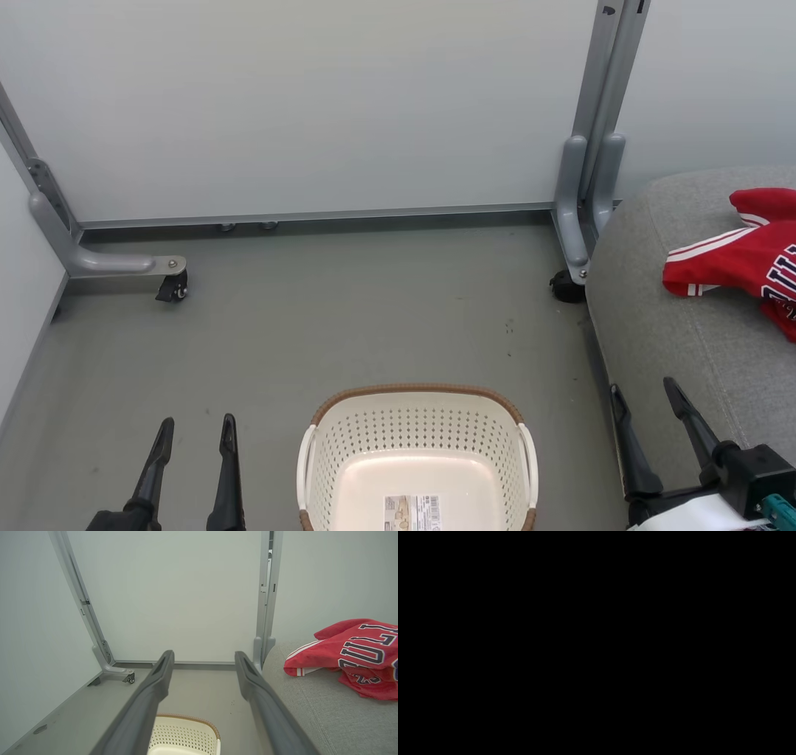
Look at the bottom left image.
Input: Who's farther from the camera here, the basket seen at (183, 733) or the clothing seen at (351, 655)?
Output: The basket
Input: Please compute the straight-line distance between the spot at (230, 692) and the clothing seen at (351, 655).
Output: About 58.7 cm
Input: closer to camera: the spot at (236, 584) or the spot at (361, 732)?
Output: The spot at (361, 732)
Input: Please tell me whether the spot at (141, 725) or the spot at (188, 706) is farther from the camera.
Output: The spot at (188, 706)
Input: Find the distance between the spot at (204, 669) and the camera.
Output: About 97.4 cm
Input: What distance is the spot at (230, 692) from the camera at?
Output: About 78.0 cm
